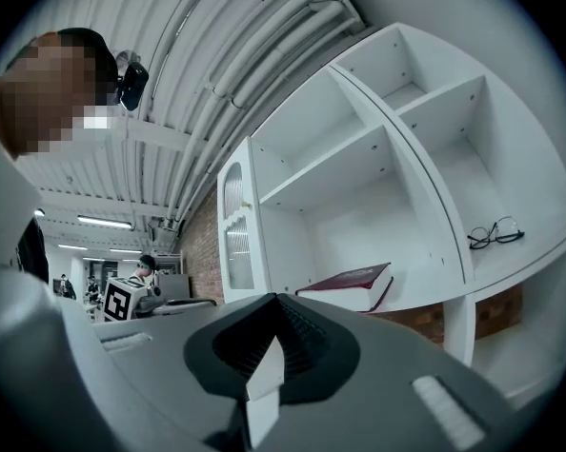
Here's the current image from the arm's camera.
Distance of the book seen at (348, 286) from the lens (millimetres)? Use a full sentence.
In this image, the depth of the book seen at (348, 286) is roughly 214 mm.
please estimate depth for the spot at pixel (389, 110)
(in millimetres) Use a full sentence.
In camera coordinates, the spot at pixel (389, 110) has a depth of 198 mm.
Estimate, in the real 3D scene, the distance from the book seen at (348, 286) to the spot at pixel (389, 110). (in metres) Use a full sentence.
The spot at pixel (389, 110) lies at a distance from the book seen at (348, 286) of about 0.340 m.
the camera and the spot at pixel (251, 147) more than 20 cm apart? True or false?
True.
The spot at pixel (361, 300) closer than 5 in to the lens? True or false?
False.
